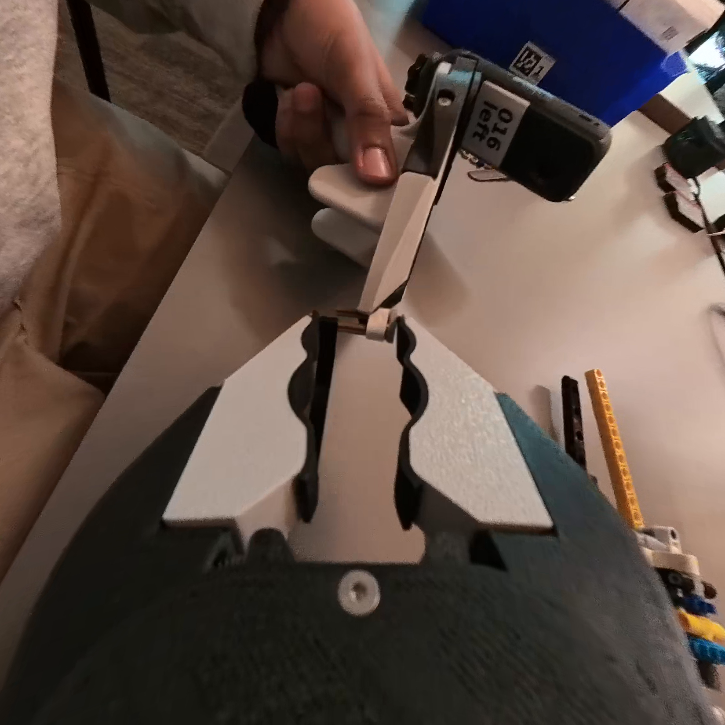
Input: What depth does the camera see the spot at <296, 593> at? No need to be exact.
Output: Roughly 5 centimetres from the viewpoint.
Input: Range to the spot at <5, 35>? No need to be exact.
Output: The depth is 13 centimetres.
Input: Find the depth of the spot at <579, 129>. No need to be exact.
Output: Its depth is about 19 centimetres.
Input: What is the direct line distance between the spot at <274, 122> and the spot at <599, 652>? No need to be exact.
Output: It's about 24 centimetres.
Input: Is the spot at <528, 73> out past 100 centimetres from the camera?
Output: No
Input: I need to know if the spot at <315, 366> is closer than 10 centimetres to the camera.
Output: No
